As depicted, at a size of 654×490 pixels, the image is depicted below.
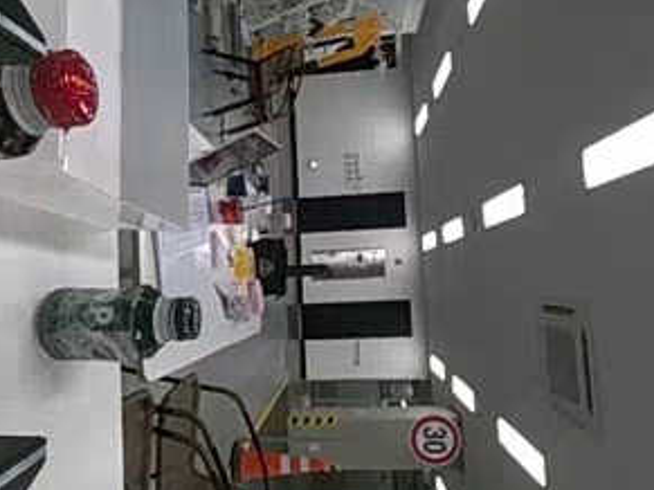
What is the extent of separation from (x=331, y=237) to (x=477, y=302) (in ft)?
10.95

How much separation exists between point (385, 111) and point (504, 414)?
525.1 cm

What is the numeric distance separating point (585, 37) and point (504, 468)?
3.96m

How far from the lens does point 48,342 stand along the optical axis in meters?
0.39

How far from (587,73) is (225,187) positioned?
2808mm

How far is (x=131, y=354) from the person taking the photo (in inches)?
15.59

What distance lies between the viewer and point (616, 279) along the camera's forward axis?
302.5cm

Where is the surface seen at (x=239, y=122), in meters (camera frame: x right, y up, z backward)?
(-0.879, 1.221, -4.809)

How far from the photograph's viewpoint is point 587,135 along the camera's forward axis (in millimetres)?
3321

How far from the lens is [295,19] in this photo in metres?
5.15

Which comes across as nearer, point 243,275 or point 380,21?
point 243,275

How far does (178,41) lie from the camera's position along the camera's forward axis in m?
0.58

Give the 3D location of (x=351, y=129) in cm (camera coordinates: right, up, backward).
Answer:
(39.8, 195.6, -831.5)

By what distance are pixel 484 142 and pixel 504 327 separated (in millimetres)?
1910

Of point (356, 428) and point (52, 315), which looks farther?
point (356, 428)

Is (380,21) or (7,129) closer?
(7,129)

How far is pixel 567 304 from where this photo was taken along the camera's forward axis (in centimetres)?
365.1

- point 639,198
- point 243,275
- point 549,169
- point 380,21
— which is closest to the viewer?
point 243,275

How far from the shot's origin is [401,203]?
8419mm

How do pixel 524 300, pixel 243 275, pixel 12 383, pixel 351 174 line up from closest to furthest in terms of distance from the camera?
pixel 12 383, pixel 243 275, pixel 524 300, pixel 351 174

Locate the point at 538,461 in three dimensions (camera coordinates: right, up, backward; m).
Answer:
(1.758, -1.820, -4.215)

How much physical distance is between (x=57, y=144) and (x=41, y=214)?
0.15m

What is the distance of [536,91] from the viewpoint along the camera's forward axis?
4037 millimetres
